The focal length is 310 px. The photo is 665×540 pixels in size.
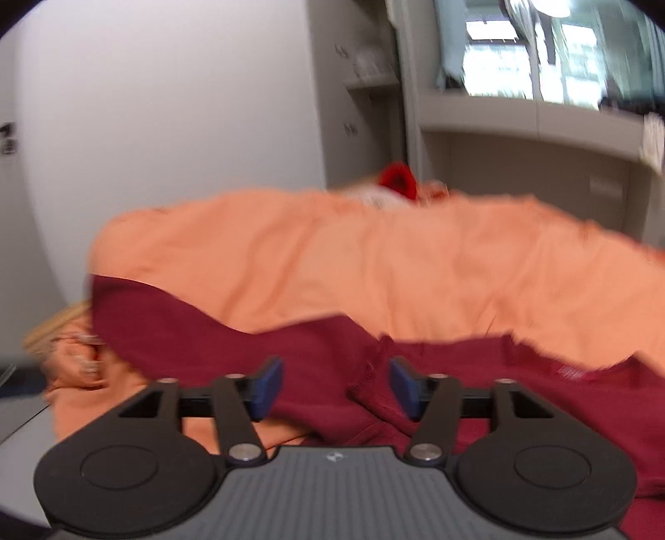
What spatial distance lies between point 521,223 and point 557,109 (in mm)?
1149

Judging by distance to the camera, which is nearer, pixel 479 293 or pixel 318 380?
pixel 318 380

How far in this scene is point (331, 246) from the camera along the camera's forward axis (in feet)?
1.823

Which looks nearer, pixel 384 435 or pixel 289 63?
pixel 384 435

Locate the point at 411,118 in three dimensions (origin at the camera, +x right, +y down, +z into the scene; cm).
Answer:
(41.9, -94.4, 149.9)

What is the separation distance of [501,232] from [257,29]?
5.441 ft

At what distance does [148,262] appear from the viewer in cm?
41.8

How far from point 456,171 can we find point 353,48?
46.88 inches

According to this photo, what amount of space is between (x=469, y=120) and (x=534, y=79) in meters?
0.851

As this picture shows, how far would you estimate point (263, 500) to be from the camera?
4.3 centimetres

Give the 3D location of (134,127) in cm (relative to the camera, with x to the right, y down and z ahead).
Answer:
(-87.8, -68.4, 97.2)

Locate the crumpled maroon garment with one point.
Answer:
(549, 394)

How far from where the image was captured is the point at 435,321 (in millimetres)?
369

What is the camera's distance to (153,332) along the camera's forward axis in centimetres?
33.5

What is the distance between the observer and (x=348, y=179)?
207.1 cm

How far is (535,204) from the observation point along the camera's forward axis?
0.931m

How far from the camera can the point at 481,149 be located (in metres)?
1.804

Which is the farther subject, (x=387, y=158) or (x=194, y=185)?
(x=387, y=158)
